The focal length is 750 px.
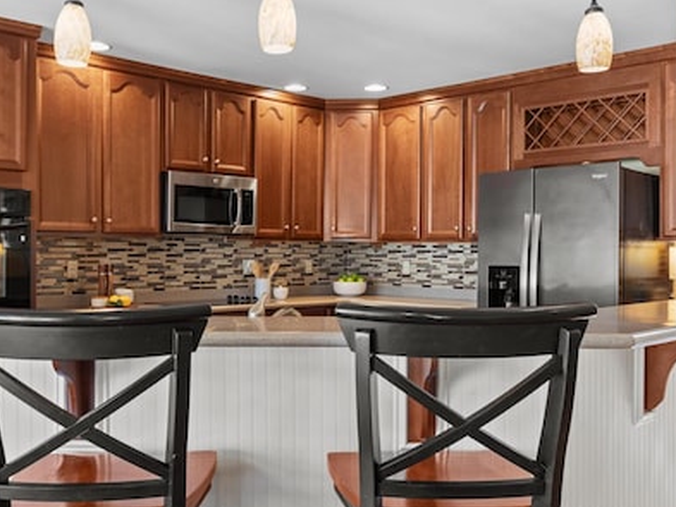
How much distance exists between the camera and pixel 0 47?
3.51 meters

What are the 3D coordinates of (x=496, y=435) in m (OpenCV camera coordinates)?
(0.40, 0.46, 1.95)

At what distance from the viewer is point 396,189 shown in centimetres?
547

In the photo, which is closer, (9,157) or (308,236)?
(9,157)

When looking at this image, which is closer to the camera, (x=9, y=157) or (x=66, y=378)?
(x=66, y=378)

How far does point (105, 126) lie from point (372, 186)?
2.07 m

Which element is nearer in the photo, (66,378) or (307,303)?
(66,378)

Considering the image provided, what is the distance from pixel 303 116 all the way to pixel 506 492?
4.33 m

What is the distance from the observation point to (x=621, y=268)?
12.7 feet

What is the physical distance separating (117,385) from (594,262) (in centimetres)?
287

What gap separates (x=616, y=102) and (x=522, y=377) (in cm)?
306

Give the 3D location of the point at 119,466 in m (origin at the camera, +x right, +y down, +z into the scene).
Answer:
(-0.48, 0.47, 1.63)

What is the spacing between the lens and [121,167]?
4.31m

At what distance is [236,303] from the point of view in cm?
501

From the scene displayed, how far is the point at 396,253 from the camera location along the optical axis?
591 centimetres

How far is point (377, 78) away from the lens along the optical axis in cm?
489

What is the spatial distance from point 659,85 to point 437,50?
1237 millimetres

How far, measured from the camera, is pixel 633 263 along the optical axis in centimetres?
398

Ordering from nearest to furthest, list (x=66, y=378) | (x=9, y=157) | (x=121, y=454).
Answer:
(x=121, y=454) → (x=66, y=378) → (x=9, y=157)

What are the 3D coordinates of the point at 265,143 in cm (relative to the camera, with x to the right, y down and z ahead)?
(-50, -76, 517)

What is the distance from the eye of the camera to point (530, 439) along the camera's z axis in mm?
1931

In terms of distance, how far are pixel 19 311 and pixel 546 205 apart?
11.2 feet

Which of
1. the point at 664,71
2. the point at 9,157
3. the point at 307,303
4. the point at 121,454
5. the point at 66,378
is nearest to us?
the point at 121,454
